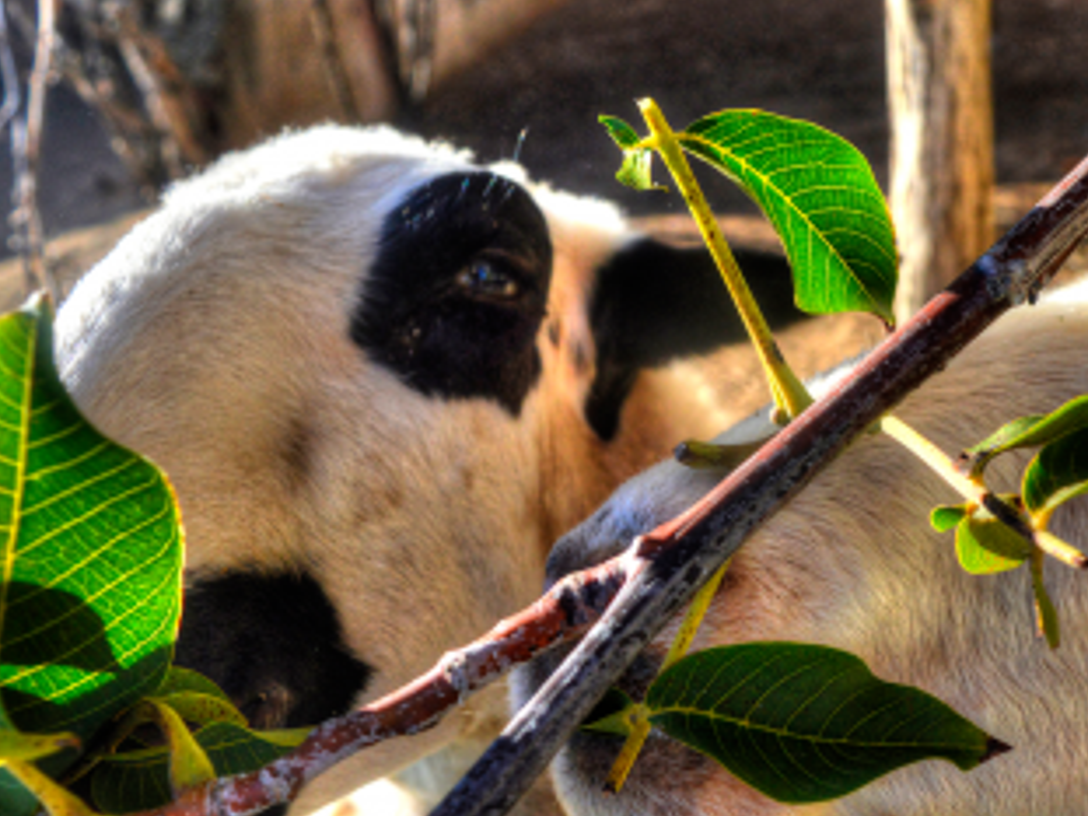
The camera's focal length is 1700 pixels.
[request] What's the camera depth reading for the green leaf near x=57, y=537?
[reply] About 41.7 centimetres from the camera.
